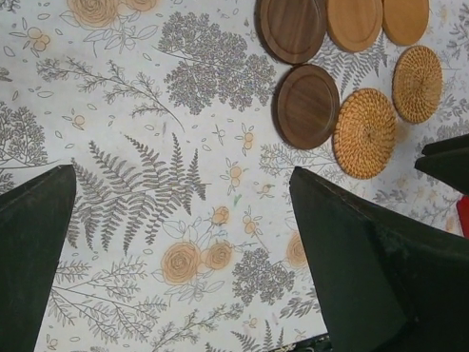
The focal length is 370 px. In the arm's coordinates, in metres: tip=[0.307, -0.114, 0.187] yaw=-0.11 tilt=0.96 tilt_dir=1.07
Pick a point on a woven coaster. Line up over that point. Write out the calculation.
Woven coaster: at (363, 136)
Where the gripper would land: (84, 147)
Error right in the image: about 0.321 m
Error up in the image: about 0.004 m
Image right, in the arm's axes = (cos(yaw), sin(yaw)) = (cos(-0.11), sin(-0.11)) = (0.994, -0.110)
Image up, in the arm's axes = (-sin(yaw), cos(yaw)) = (0.110, 0.994)
Move = error right * image right + error up * image up = 0.321 * (0.994, -0.110) + 0.004 * (0.110, 0.994) = (0.320, -0.031) m
New position = tip + move = (0.307, -0.114) + (0.320, -0.031) = (0.627, -0.145) m
Distance to move = sqrt(0.320^2 + (-0.031)^2) = 0.321 m
Lined up before the move (within 0.02 m)? 0.321 >= 0.02, so no
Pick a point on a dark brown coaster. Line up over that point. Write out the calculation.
Dark brown coaster: at (292, 16)
Where the gripper would land: (84, 147)
Error right in the image: about 0.202 m
Error up in the image: about 0.127 m
Image right, in the arm's axes = (cos(yaw), sin(yaw)) = (cos(-0.11), sin(-0.11)) = (0.994, -0.110)
Image up, in the arm's axes = (-sin(yaw), cos(yaw)) = (0.110, 0.994)
Move = error right * image right + error up * image up = 0.202 * (0.994, -0.110) + 0.127 * (0.110, 0.994) = (0.215, 0.104) m
New position = tip + move = (0.307, -0.114) + (0.215, 0.104) = (0.522, -0.010) m
Distance to move = sqrt(0.215^2 + 0.104^2) = 0.239 m
Lined up before the move (within 0.02 m)? 0.239 >= 0.02, so no
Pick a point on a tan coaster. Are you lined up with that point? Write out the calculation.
Tan coaster: at (417, 78)
Where the gripper would land: (84, 147)
Error right in the image: about 0.414 m
Error up in the image: about 0.078 m
Image right, in the arm's axes = (cos(yaw), sin(yaw)) = (cos(-0.11), sin(-0.11)) = (0.994, -0.110)
Image up, in the arm's axes = (-sin(yaw), cos(yaw)) = (0.110, 0.994)
Move = error right * image right + error up * image up = 0.414 * (0.994, -0.110) + 0.078 * (0.110, 0.994) = (0.420, 0.032) m
New position = tip + move = (0.307, -0.114) + (0.420, 0.032) = (0.727, -0.082) m
Distance to move = sqrt(0.420^2 + 0.032^2) = 0.421 m
Lined up (within 0.02 m)? 0.421 >= 0.02, so no
